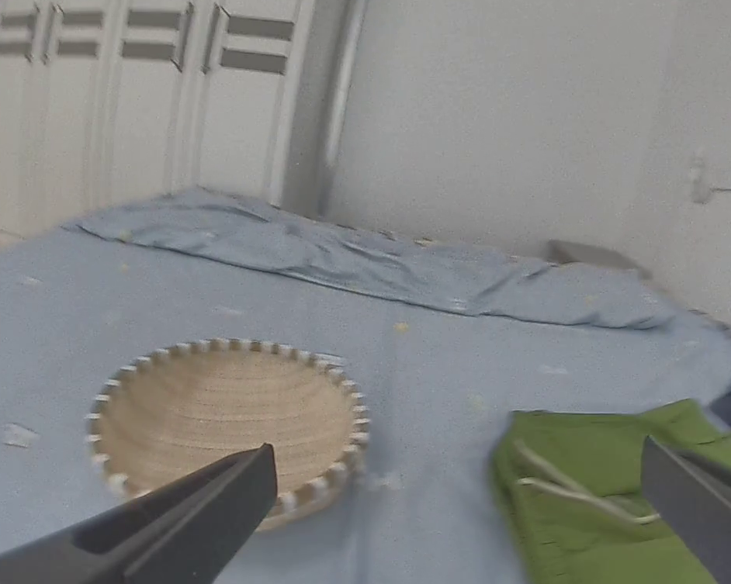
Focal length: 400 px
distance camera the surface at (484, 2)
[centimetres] I'd say 151.0 centimetres.
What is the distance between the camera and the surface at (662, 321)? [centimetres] About 90.1 centimetres from the camera.
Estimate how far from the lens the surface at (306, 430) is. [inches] 18.6 inches or so.
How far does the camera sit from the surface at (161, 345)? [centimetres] Around 60.6 centimetres.
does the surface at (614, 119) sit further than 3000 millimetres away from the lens No.
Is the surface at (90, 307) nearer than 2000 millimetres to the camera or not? Yes.
